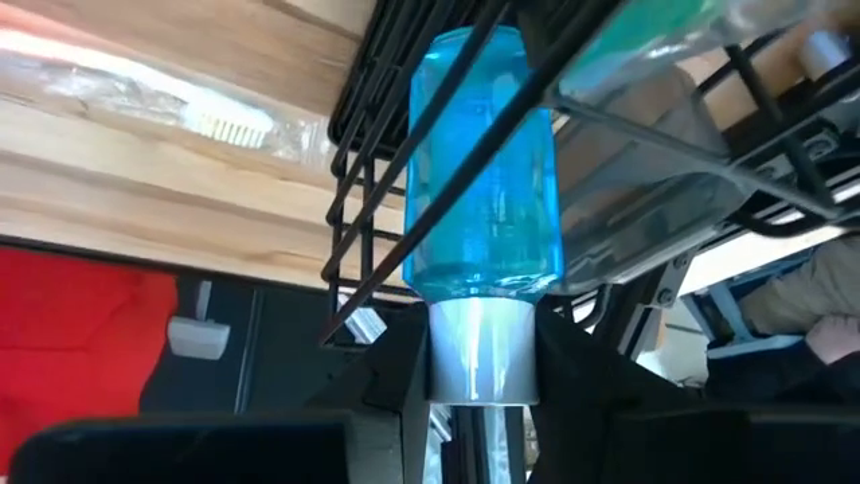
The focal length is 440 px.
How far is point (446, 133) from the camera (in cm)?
9.4
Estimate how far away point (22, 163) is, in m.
0.205
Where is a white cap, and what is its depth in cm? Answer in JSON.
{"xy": [481, 327], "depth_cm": 8.3}
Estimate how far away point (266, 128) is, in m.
0.191
